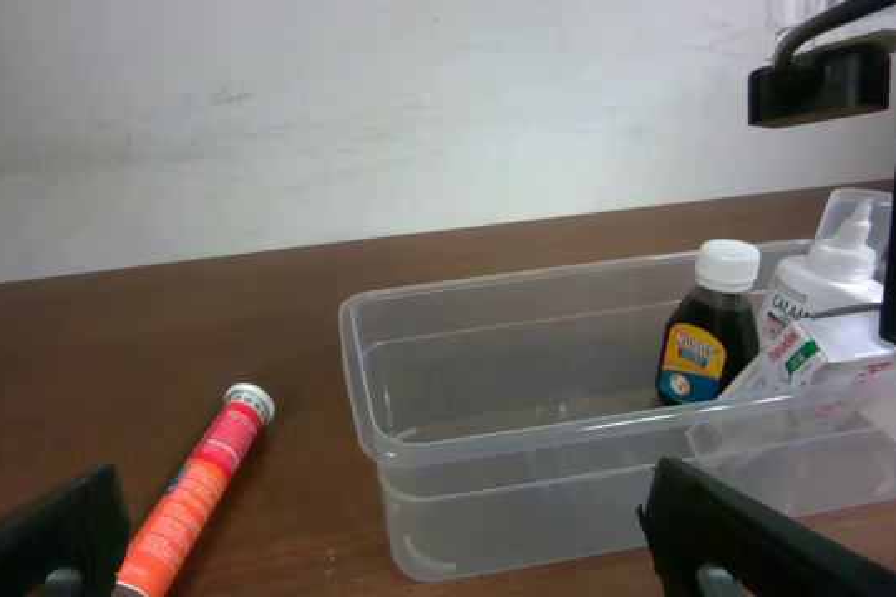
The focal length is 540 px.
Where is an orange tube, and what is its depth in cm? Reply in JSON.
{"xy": [160, 548], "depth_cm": 25.9}
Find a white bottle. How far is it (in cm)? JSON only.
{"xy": [823, 281], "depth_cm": 30.0}
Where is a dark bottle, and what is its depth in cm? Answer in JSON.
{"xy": [709, 334], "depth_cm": 31.5}
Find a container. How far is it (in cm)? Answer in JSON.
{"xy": [535, 412], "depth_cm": 36.5}
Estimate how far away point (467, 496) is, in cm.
22.8
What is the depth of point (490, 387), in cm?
35.6
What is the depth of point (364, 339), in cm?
31.2
